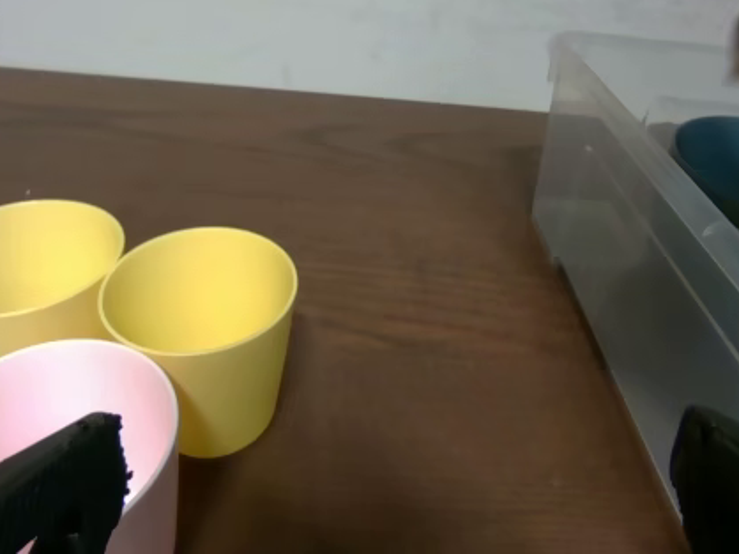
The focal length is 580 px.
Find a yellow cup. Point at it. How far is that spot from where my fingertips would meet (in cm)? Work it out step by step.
Where the fingertips would meet: pixel (382, 440), depth ≈ 9.5 cm
Yellow cup: pixel (200, 289), depth ≈ 27.4 cm
Ahead = object depth − fingertip depth = 27.4 − 9.5 = 17.9 cm
Right of the fingertips ≈ -8.9 cm
Down from the fingertips ≈ -0.9 cm
Straight-line distance = √(ahead² + right² + down²) = √(17.9² + (-8.9)² + (-0.9)²) = 20.0 cm
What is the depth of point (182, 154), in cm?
47.4
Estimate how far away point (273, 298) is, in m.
0.26
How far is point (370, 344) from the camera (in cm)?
33.0
